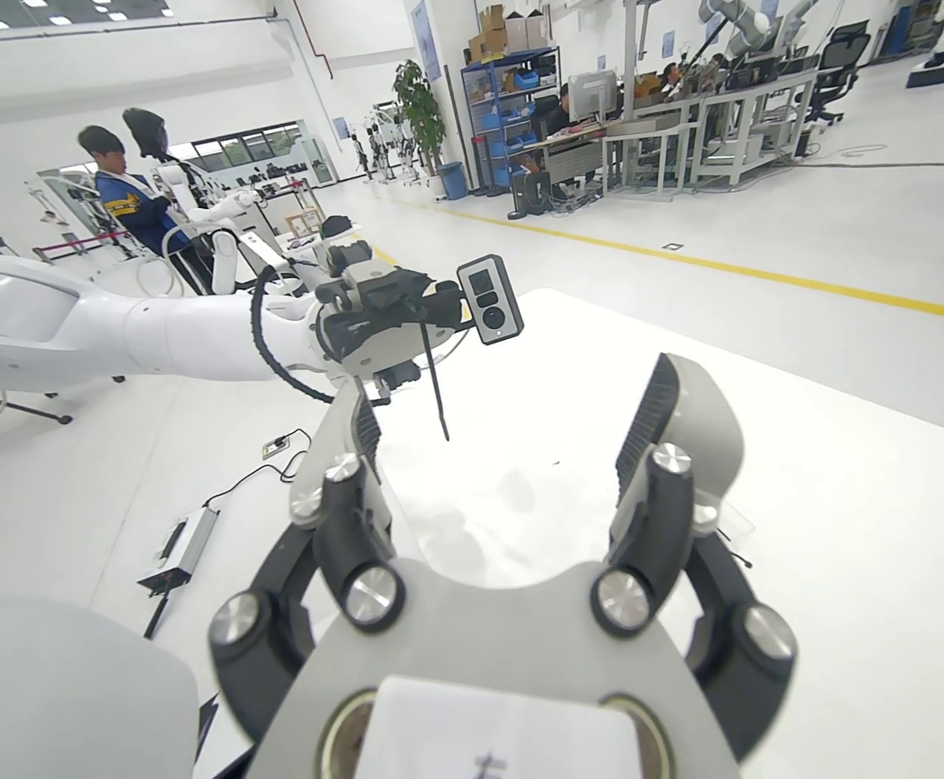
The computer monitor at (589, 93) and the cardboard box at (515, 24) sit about 133.8 cm from each other.
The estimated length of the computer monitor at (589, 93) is 53.0 cm.
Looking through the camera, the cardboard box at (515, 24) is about 384.8 cm away.
